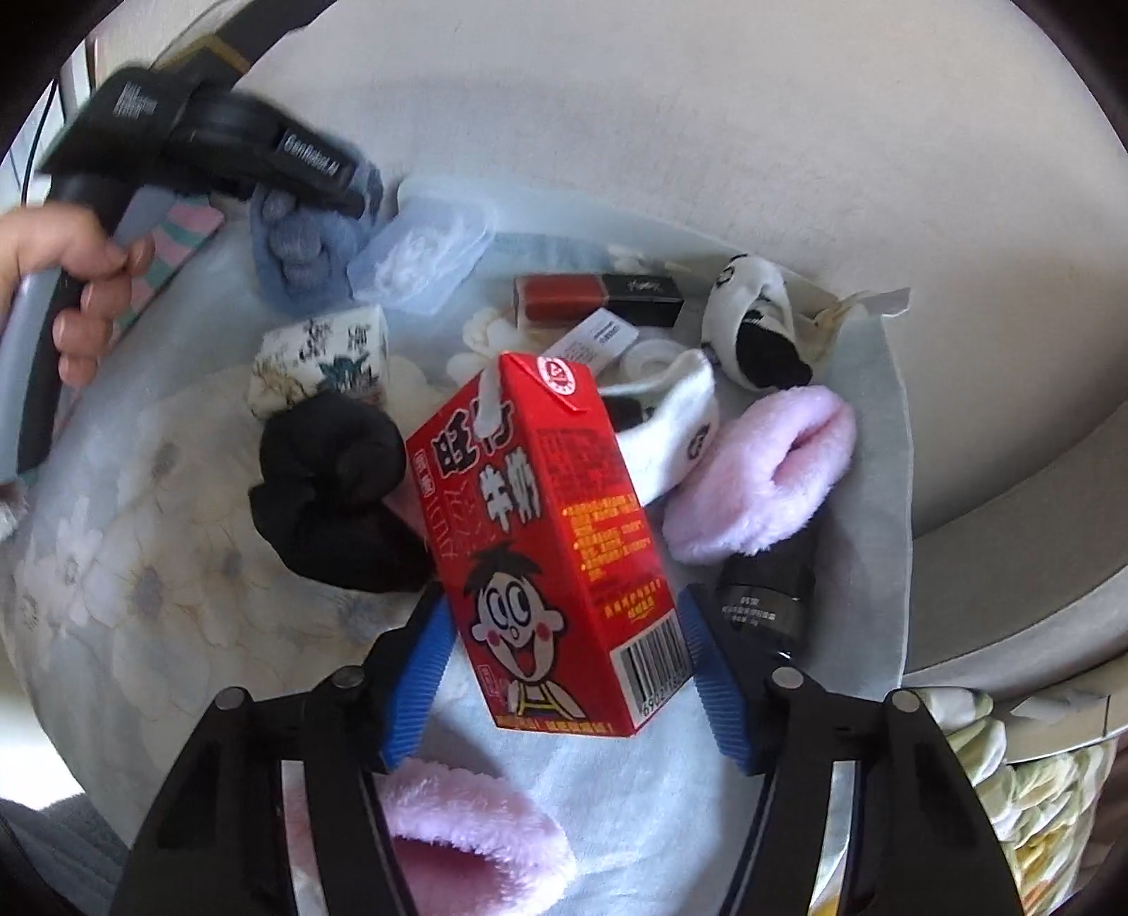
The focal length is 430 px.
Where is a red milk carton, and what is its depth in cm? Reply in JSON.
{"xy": [543, 536], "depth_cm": 8.7}
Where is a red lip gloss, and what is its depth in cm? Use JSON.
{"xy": [593, 296], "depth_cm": 19.1}
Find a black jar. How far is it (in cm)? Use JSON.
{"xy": [769, 599], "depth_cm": 11.7}
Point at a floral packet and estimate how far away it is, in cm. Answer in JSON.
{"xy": [325, 360], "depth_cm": 15.7}
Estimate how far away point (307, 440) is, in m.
0.119
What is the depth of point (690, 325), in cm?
21.2
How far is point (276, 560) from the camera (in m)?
0.135
